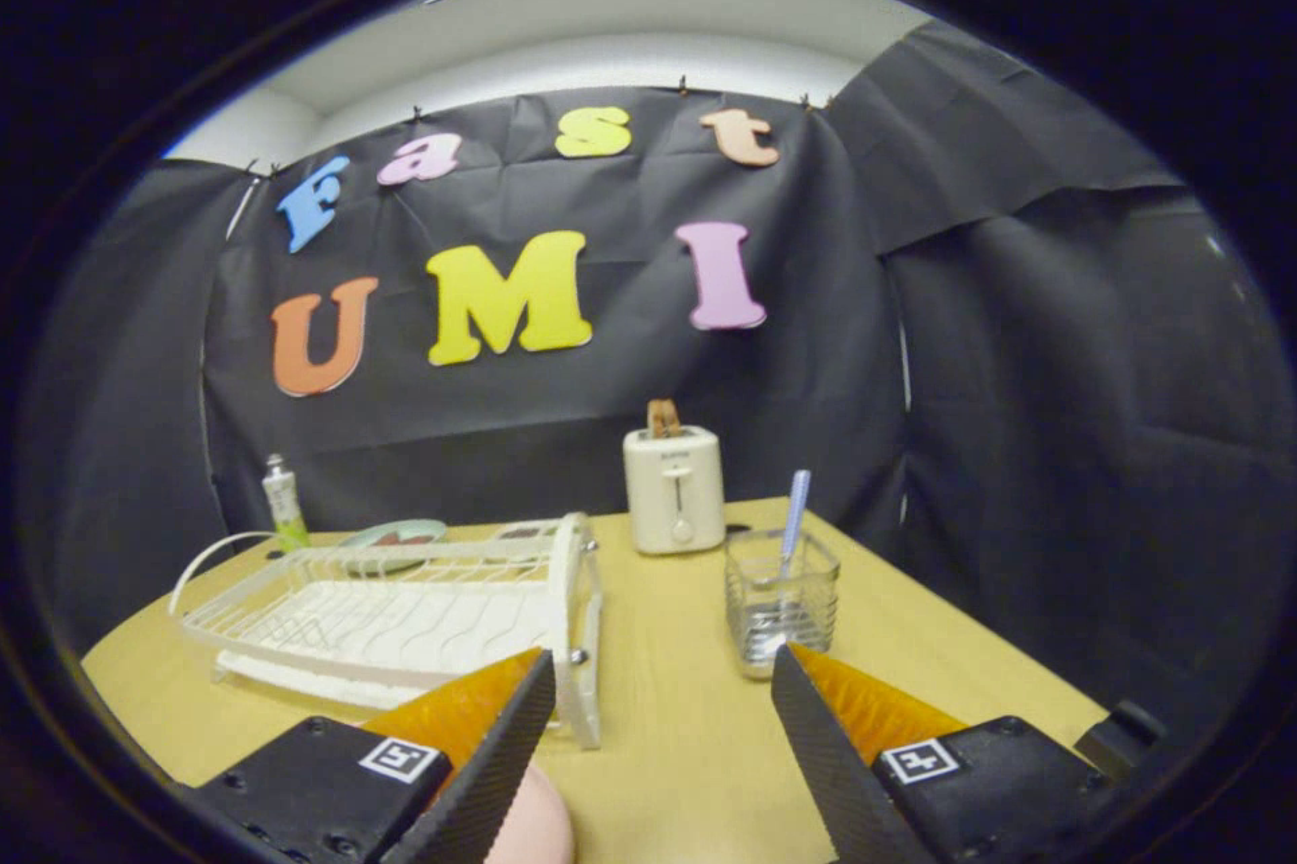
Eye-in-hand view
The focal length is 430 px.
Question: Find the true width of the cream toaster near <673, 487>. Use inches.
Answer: 4.6

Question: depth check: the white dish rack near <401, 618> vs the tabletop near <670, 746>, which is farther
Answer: white dish rack

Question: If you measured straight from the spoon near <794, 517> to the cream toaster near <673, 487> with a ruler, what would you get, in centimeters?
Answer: 23.7

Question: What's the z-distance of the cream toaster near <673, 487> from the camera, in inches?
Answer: 21.1

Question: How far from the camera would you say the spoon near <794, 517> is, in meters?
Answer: 0.318

